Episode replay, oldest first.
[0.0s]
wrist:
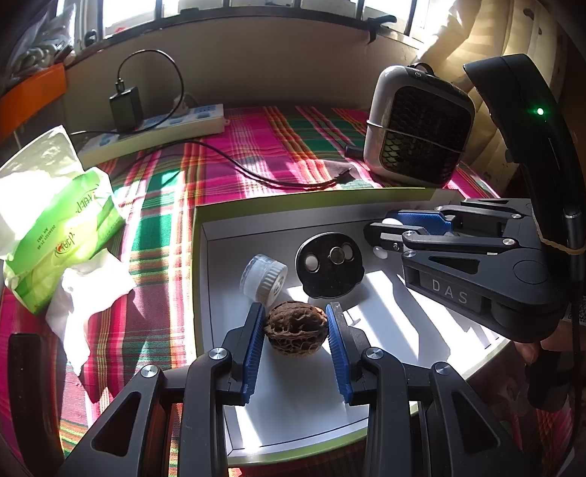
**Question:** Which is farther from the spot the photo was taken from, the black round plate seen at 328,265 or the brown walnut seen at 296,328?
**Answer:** the black round plate

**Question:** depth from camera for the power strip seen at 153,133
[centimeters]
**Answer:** about 26.2 centimetres

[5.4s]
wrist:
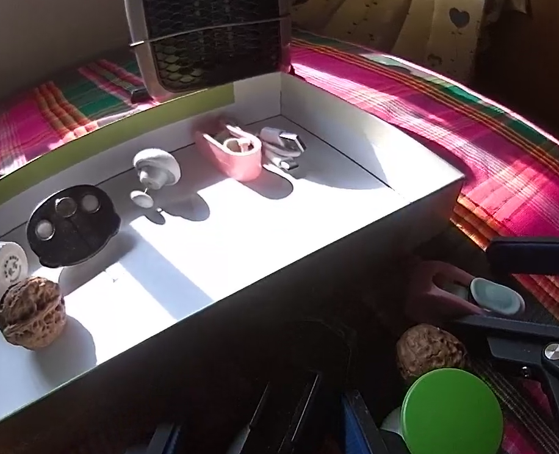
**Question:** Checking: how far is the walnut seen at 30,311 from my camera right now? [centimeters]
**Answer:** about 11.7 centimetres

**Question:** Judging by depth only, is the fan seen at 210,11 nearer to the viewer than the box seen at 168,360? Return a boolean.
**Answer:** false

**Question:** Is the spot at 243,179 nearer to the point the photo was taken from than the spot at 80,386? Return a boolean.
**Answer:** false

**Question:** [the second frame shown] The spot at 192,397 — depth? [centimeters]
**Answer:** about 11.9 centimetres

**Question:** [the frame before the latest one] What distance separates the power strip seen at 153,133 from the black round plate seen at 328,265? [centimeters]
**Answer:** about 30.0 centimetres

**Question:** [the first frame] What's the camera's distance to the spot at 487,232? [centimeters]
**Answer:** about 11.7 centimetres

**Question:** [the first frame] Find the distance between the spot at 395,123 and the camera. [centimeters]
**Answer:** about 19.5 centimetres

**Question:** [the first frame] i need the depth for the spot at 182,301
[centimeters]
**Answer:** about 13.5 centimetres

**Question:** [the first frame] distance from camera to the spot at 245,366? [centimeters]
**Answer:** about 7.0 centimetres

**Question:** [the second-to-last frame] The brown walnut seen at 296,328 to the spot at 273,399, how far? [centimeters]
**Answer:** about 4.5 centimetres

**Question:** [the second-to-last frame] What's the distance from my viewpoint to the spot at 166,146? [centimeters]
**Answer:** about 26.8 centimetres

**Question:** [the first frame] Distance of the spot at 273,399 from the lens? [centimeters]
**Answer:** about 10.2 centimetres

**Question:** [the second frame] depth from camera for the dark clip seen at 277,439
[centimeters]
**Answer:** about 9.2 centimetres

